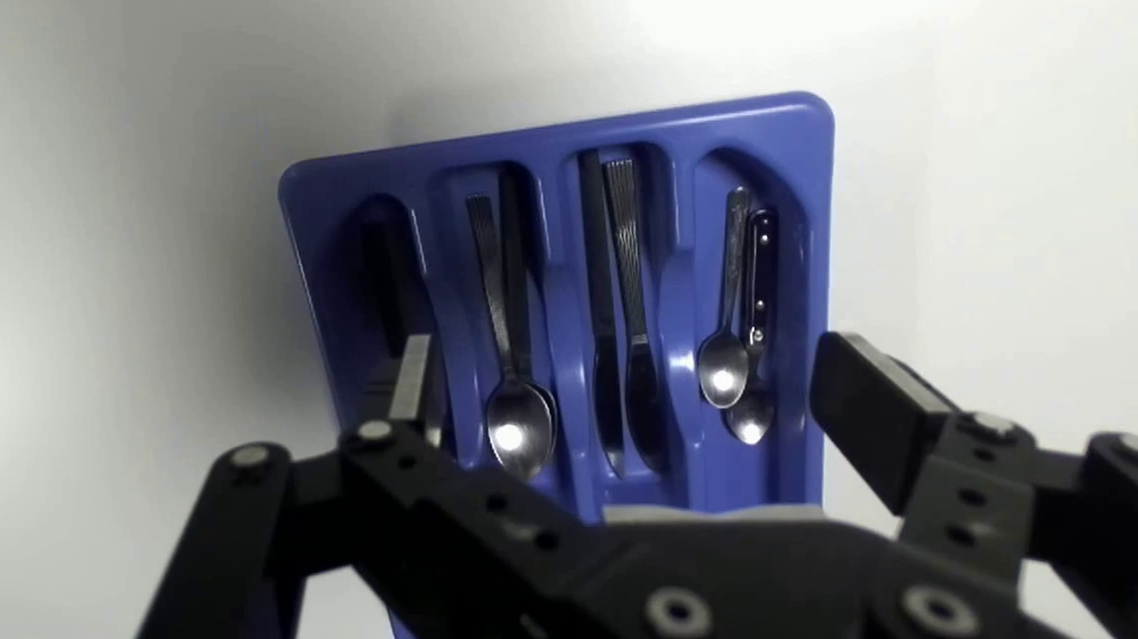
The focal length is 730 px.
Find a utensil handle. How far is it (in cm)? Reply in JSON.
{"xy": [477, 203], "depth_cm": 40.7}
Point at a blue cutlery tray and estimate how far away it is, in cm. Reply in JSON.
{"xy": [756, 143], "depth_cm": 34.5}
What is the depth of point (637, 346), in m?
0.431
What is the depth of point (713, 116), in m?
0.342
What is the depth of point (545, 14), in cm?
37.9
